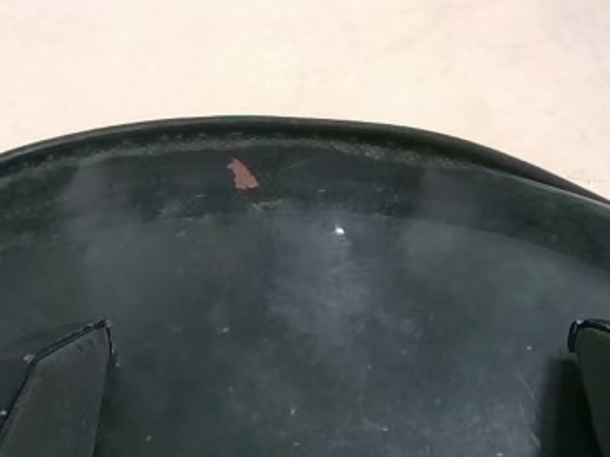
Q1. Compute the depth of pixel (275, 319) in camera coordinates. Give it in millimeters.
A1. From where the picture was taken, pixel (275, 319) is about 113 mm away.

Q2. I'd like to know the distance between pixel (484, 284) and pixel (421, 84). Give it in millimeters.
A2. Going straight from pixel (484, 284) to pixel (421, 84) covers 73 mm.

Q3. From the camera, how far is pixel (520, 395), in millimeters?
A3. The distance between the lens and pixel (520, 395) is 103 mm.

Q4. what depth is pixel (68, 15) at
Give it in millimeters.
A4. Looking through the camera, pixel (68, 15) is about 203 mm away.

Q5. Please tell me the depth of pixel (421, 84) as seen from the camera. Give it in millimeters.
A5. The depth of pixel (421, 84) is 175 mm.

